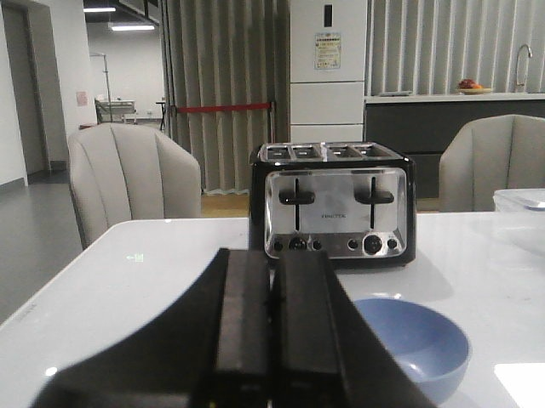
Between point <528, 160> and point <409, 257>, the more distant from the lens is point <528, 160>.
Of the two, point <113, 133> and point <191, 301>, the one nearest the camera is point <191, 301>.
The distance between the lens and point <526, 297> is 57 centimetres.
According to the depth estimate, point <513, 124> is 170 centimetres from the camera.
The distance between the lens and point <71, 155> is 141 centimetres.
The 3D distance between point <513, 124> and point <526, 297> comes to 135 centimetres.
